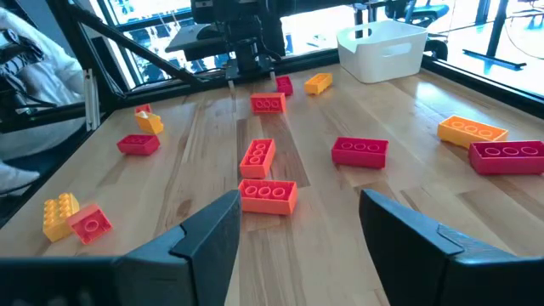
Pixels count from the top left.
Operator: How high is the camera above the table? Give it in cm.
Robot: 21.7 cm
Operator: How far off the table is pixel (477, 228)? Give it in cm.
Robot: 0.0 cm
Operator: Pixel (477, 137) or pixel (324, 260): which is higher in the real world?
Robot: pixel (477, 137)
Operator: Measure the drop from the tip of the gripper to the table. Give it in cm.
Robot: 14.1 cm
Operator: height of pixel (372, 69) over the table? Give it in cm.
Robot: 3.0 cm
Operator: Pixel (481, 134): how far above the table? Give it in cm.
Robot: 2.4 cm
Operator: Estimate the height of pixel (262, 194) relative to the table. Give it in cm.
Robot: 2.0 cm
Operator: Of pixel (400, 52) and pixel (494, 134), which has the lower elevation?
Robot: pixel (494, 134)
